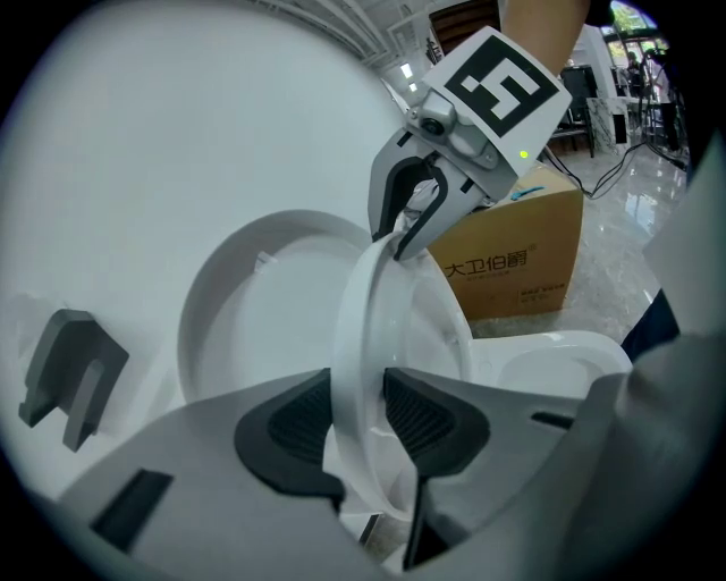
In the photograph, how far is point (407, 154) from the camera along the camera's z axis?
0.390 feet

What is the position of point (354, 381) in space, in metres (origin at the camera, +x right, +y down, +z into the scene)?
(-0.003, 0.046, 0.080)

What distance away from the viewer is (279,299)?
0.162 metres

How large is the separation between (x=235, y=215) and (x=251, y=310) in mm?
226

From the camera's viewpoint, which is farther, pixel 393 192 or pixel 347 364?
pixel 393 192

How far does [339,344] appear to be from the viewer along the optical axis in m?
0.091

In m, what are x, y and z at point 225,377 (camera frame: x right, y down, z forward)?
(-0.104, 0.068, 0.103)

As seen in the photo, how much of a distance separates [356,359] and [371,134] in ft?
4.285

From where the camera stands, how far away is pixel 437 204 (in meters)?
0.125

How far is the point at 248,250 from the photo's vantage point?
0.462ft

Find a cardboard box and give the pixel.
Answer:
(512, 267)

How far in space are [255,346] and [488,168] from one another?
0.231 meters

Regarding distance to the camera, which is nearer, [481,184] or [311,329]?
[481,184]

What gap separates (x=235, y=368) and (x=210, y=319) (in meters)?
0.043

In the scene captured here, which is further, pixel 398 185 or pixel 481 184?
pixel 398 185

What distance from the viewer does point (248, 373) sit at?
0.118 m

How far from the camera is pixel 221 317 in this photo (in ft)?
0.378

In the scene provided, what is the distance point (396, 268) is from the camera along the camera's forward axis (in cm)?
14.9
